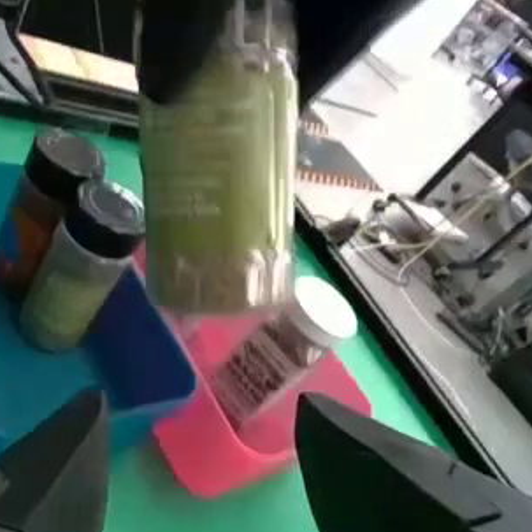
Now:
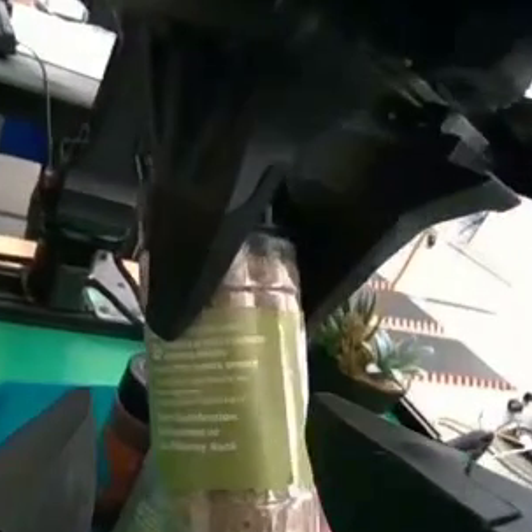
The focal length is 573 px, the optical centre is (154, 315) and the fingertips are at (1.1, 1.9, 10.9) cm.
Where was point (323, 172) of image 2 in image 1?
out of view
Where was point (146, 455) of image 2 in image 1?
[56, 229]
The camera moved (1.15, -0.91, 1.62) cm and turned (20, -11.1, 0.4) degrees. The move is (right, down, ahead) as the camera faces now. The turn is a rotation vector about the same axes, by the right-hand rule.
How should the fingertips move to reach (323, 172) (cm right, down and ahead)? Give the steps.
In image 1: out of view, so can't triangulate
Depth ≈ 17.2 cm
Right of the camera = (x - centre x) × depth / focal length = (323 - 154) × 17.2 / 573 = 5.1 cm
Down from the camera = (y - centre y) × depth / focal length = (172 - 315) × 17.2 / 573 = -4.3 cm
From the fingertips = (right, down, depth) - fingertips = (5.1, -4.3, 17.2) - (1.1, 1.9, 10.9) = (4.0, -6.2, 6.3) cm
Is that point where the fingertips would close? no
